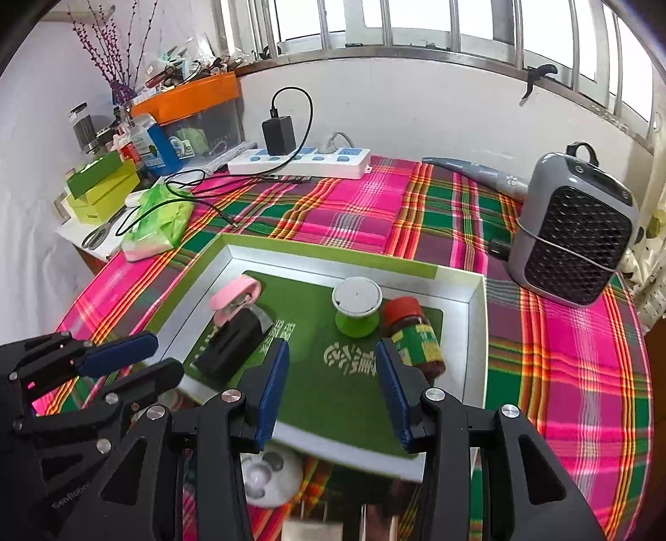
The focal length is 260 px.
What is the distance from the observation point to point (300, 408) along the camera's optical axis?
154mm

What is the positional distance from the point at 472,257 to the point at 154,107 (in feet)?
2.306

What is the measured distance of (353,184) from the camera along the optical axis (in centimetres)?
36.5

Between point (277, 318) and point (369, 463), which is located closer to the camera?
point (369, 463)

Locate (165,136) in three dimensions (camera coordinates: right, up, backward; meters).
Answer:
(-0.414, 0.339, -0.484)

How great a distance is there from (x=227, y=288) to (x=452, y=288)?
0.184 meters

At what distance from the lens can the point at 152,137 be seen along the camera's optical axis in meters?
0.449

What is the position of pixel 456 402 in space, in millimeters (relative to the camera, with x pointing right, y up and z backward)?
(41, -43, -70)

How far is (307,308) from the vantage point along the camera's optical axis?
211mm

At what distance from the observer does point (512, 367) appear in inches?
6.10

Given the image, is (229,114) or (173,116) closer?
(173,116)

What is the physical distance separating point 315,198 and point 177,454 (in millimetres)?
327

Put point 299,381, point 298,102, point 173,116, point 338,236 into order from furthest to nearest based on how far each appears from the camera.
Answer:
point 298,102, point 173,116, point 338,236, point 299,381

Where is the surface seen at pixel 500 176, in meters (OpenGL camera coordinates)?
(0.253, 0.145, -0.316)

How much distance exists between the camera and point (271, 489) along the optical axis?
10.3 centimetres

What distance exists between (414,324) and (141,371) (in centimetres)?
16.2

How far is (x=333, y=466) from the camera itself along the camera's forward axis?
12.5 centimetres

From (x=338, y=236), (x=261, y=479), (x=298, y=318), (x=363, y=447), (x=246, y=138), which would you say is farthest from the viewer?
(x=246, y=138)

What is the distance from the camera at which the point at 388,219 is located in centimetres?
29.1

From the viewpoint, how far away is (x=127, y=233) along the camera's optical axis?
0.902 ft

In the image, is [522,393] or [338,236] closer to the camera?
[522,393]
